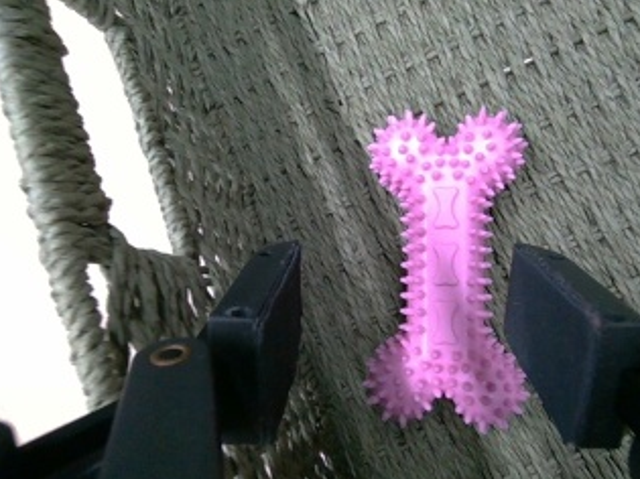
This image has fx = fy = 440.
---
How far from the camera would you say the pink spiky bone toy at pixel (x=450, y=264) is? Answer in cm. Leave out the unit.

15.2

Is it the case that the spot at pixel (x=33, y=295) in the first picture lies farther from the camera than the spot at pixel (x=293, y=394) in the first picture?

yep

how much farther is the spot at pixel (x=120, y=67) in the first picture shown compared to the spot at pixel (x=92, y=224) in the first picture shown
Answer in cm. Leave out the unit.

4.9

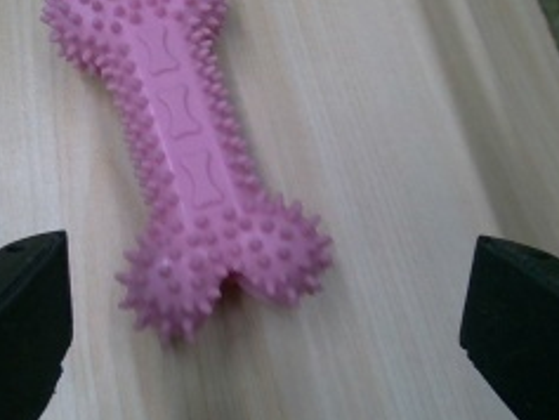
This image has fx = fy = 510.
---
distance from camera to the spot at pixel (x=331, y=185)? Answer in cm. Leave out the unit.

17.2

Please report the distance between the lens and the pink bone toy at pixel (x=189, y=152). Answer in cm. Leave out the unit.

14.1

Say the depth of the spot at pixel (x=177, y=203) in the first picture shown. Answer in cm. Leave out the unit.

14.1

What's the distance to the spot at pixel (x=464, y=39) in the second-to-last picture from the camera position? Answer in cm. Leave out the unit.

18.6

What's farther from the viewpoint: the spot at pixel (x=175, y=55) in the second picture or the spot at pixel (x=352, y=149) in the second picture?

spot at pixel (x=352, y=149) in the second picture

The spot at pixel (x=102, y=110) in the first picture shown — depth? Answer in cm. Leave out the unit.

24.1

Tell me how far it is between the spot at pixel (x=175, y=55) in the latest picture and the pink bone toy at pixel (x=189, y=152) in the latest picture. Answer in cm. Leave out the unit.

3.1

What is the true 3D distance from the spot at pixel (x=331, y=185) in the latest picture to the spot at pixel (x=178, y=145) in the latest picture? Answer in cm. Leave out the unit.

5.6

